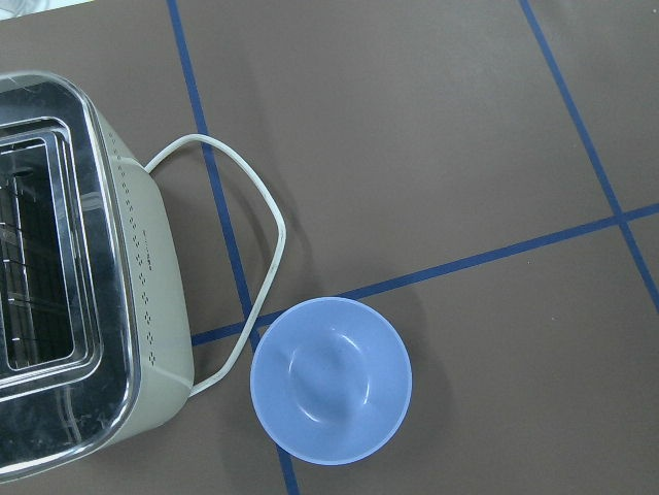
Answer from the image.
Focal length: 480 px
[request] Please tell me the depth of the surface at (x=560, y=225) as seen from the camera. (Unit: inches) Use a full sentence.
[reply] In this image, the depth of the surface at (x=560, y=225) is roughly 19.8 inches.
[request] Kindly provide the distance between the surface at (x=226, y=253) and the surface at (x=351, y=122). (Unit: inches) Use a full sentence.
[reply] The segment joining the surface at (x=226, y=253) and the surface at (x=351, y=122) has a length of 7.7 inches.
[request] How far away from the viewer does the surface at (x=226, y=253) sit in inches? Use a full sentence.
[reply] From the viewpoint of this photo, the surface at (x=226, y=253) is 18.9 inches away.
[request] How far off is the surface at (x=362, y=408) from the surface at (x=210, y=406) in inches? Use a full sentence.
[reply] A straight line from the surface at (x=210, y=406) to the surface at (x=362, y=408) would be 5.6 inches long.
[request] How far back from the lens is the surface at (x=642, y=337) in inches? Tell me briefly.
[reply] The camera depth at the surface at (x=642, y=337) is 18.9 inches.
